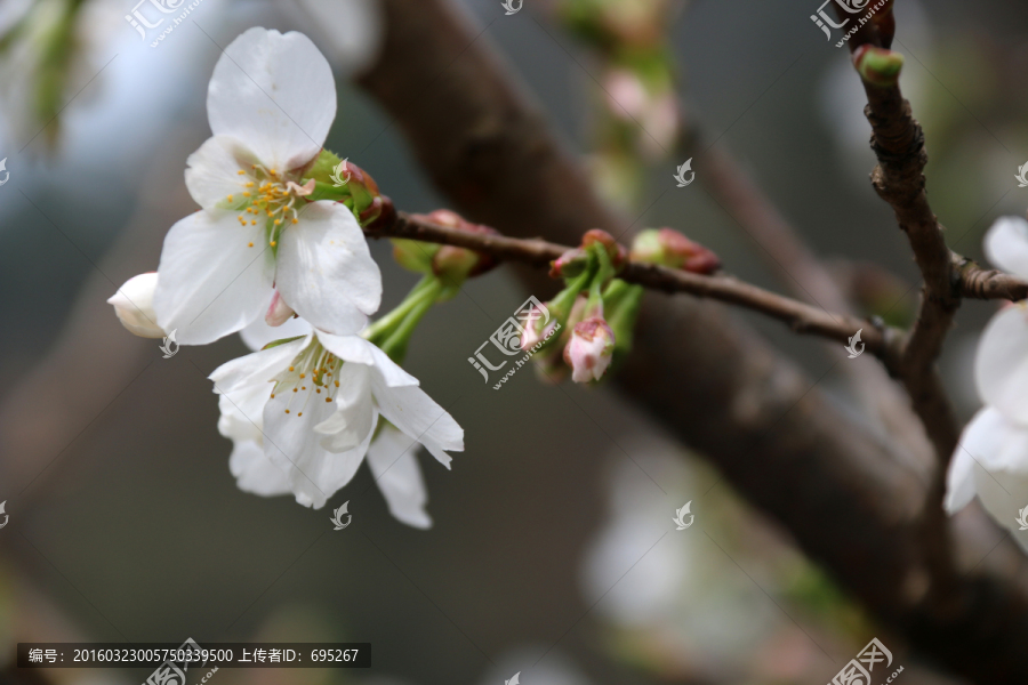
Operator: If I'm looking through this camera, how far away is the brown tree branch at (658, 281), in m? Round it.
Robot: Estimated at 0.10 m.
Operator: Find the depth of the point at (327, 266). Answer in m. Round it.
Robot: Roughly 0.08 m.
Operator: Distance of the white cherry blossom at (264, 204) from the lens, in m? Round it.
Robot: Looks like 0.09 m.
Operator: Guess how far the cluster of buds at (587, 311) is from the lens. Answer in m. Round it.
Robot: Depth: 0.09 m.
